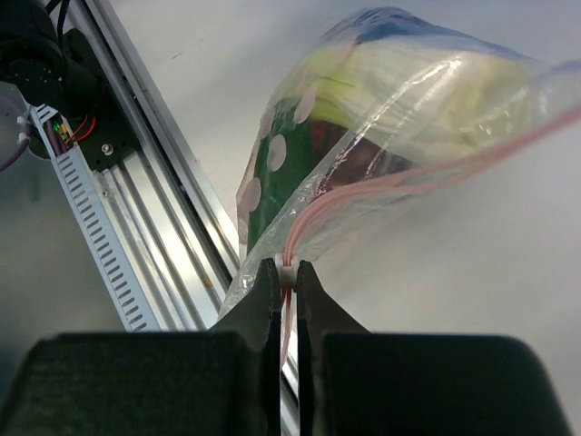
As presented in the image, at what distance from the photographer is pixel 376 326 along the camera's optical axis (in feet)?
1.18

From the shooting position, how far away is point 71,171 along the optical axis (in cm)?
45.2

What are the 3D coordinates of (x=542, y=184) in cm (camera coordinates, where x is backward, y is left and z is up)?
(-34.5, -24.4, 3.6)

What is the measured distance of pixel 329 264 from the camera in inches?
14.77

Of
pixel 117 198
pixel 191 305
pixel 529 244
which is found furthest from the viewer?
pixel 117 198

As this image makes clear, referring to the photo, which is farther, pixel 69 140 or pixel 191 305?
pixel 69 140

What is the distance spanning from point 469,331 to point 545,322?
0.07m

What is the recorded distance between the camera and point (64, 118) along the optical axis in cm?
46.4

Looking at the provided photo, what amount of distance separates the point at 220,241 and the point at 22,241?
0.27 meters

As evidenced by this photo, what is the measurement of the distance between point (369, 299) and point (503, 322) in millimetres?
128

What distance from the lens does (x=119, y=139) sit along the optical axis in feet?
1.43

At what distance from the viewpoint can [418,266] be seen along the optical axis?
14.11 inches

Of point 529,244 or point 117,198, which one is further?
point 117,198

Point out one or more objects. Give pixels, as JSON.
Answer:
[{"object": "pink zipper", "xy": [436, 173]}, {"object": "pale stalk", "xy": [408, 91]}]

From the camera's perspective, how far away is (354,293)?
36.7 centimetres

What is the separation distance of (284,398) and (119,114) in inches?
17.77

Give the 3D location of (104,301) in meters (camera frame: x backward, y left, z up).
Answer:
(-0.420, 0.225, -0.094)

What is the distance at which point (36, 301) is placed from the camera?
0.44m
